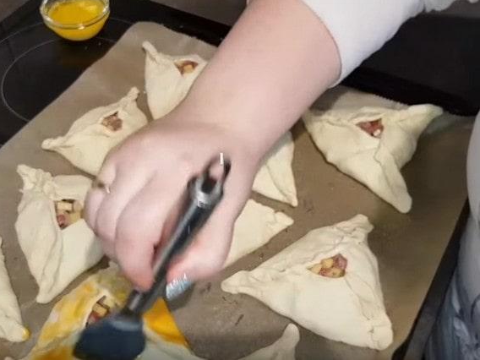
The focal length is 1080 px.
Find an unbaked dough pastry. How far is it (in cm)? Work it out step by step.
Position in the image: (324, 284)
Edge pixels: (235, 274), (382, 302)
Apparent size = √((382 − 235)² + (302 − 274)²) = 150 px
Real size ≈ 12.4 cm
Depth = focal length × real size ÷ apparent size = 1080 × 12.4 ÷ 150 = 89.3 cm
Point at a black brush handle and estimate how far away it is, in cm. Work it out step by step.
Position in the image: (182, 232)
Edge pixels: (133, 315), (224, 158)
Apparent size = √((224 − 133)² + (315 − 158)²) = 181 px
Real size ≈ 10.6 cm
Depth = focal length × real size ÷ apparent size = 1080 × 10.6 ÷ 181 = 63.2 cm
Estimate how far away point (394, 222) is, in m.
0.935
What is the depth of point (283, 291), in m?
0.893
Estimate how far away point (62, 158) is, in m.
1.027
